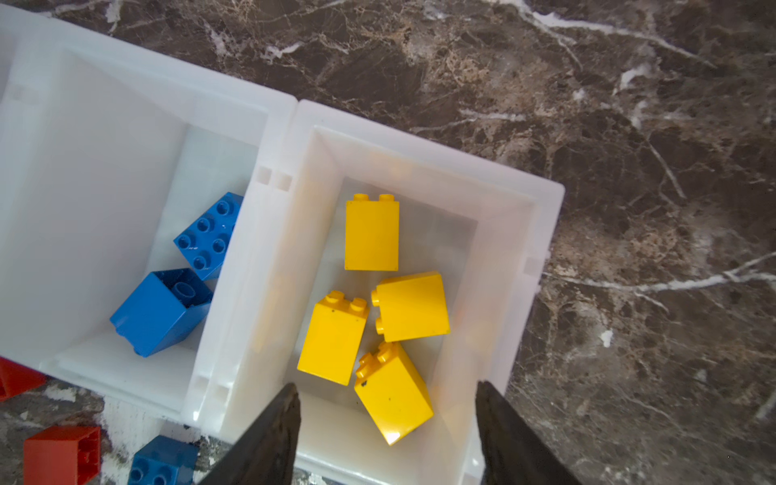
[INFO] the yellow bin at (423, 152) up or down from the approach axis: up
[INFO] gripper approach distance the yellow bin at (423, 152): 5.7 cm
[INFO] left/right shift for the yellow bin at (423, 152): right by 1.7 cm
